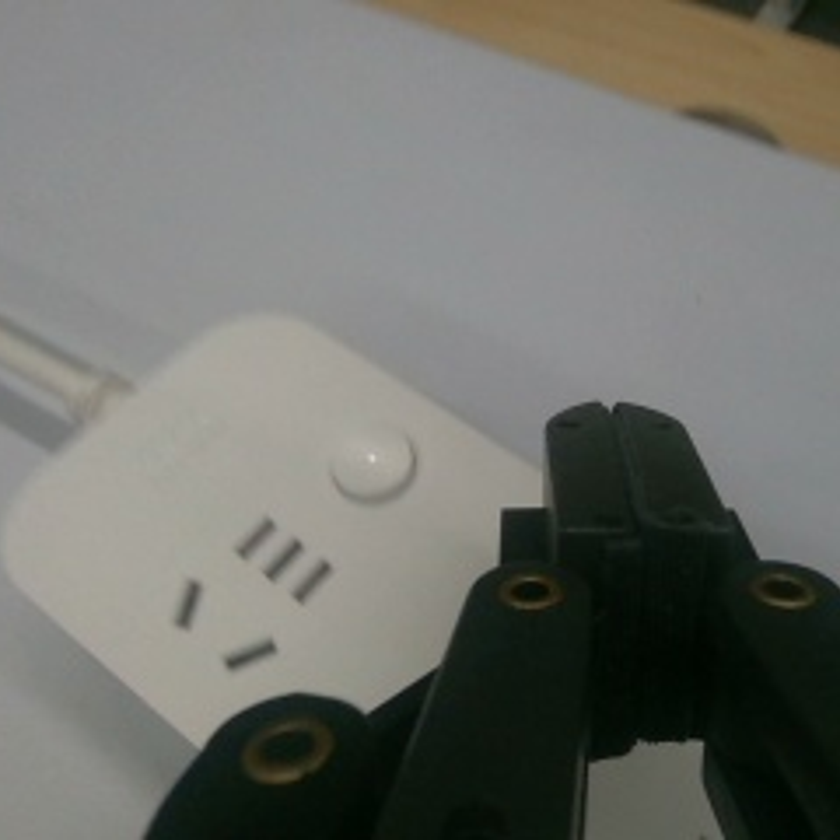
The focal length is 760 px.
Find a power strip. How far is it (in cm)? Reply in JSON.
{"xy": [253, 533], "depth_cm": 12.7}
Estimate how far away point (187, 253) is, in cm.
20.1
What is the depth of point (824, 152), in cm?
26.9
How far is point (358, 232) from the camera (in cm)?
20.9
